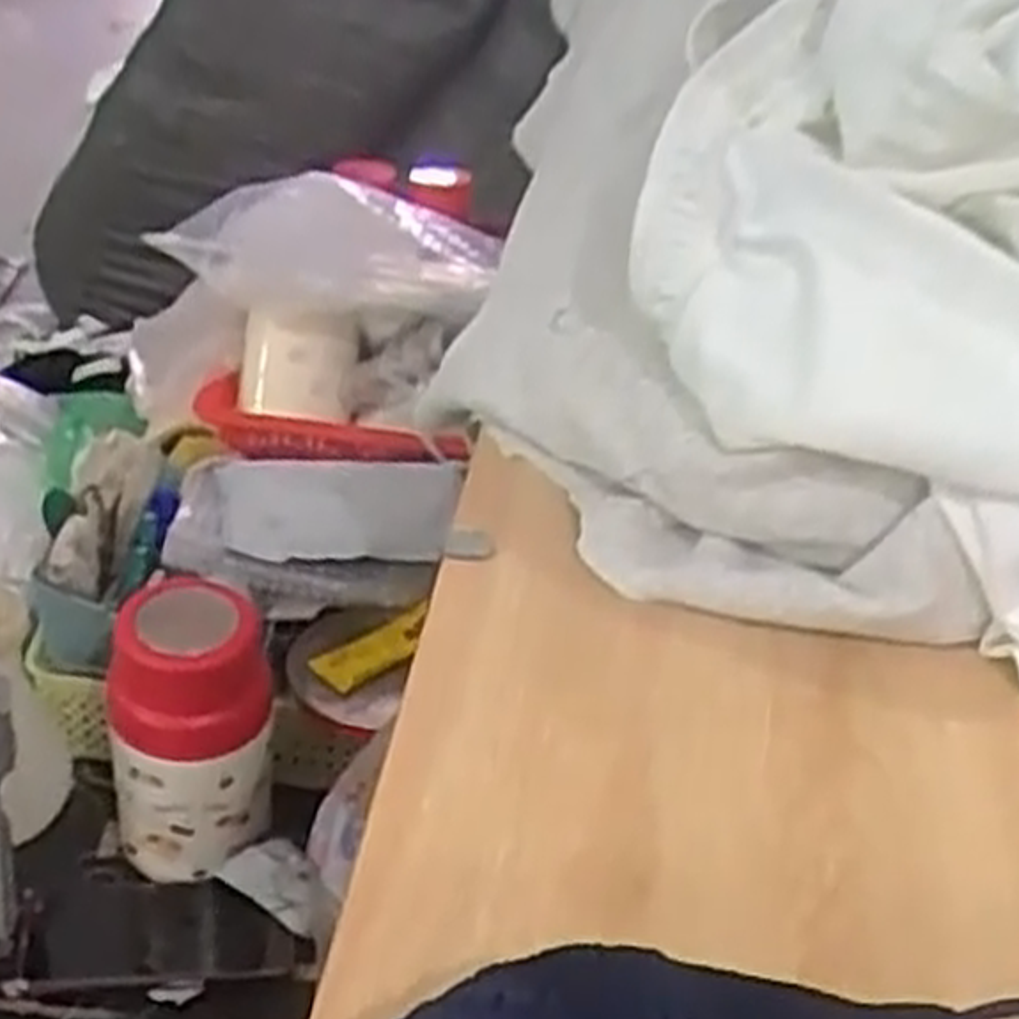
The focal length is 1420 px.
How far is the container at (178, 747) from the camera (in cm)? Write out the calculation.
Edges: (188, 575), (188, 883)
Actual size: about 19.4 cm
Size in the image = 883 - 575 = 308 px
Distance = focal length * actual size / size in the image = 1420 * 19.4 / 308 = 89.4 cm
